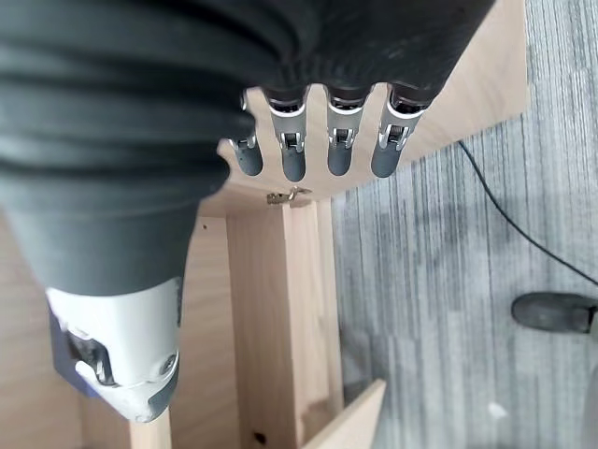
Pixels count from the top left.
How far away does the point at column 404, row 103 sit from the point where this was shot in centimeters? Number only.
11.4
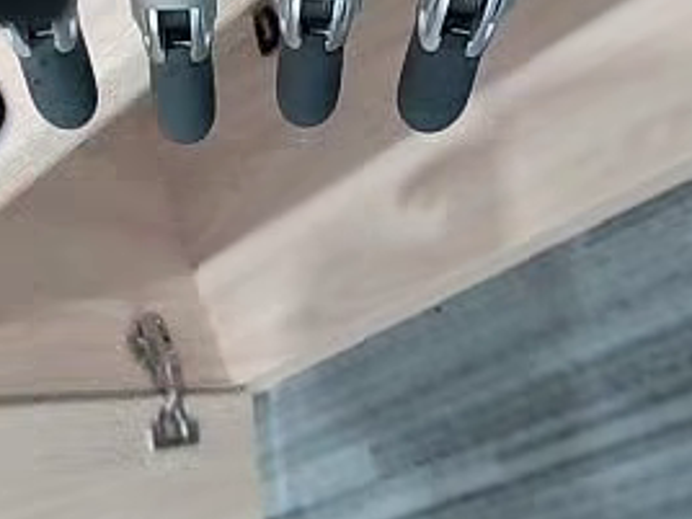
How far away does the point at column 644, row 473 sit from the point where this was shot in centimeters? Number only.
60.9
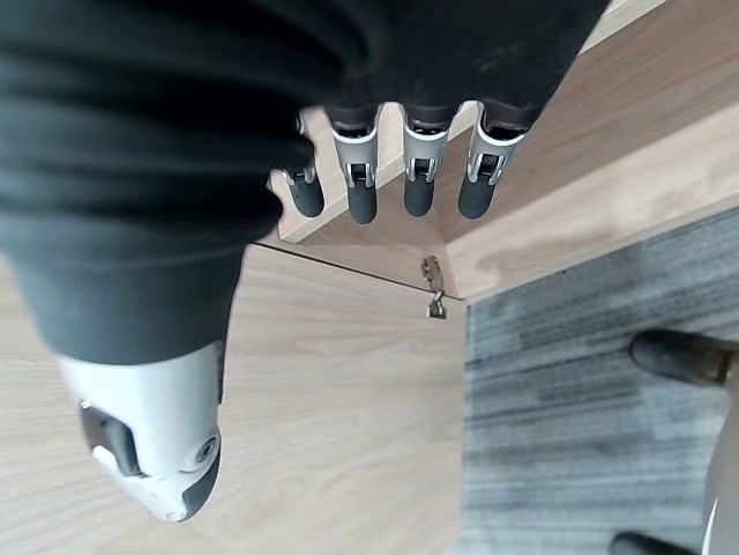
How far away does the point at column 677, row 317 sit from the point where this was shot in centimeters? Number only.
50.7
